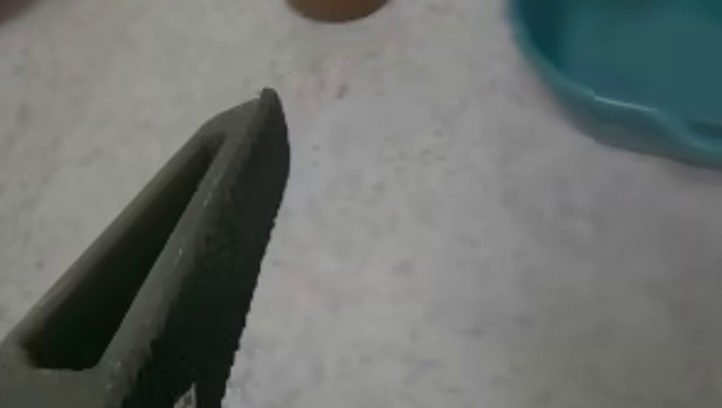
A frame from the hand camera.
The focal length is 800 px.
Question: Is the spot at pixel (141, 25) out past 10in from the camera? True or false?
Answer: True.

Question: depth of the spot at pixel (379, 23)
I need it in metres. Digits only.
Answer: 0.477

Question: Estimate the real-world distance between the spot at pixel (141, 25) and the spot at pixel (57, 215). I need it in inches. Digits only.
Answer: 5.0

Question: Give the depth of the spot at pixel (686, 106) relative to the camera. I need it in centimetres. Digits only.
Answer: 42.2

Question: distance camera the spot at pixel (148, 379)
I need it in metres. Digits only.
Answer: 0.084

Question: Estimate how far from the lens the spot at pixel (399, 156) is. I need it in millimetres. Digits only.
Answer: 432

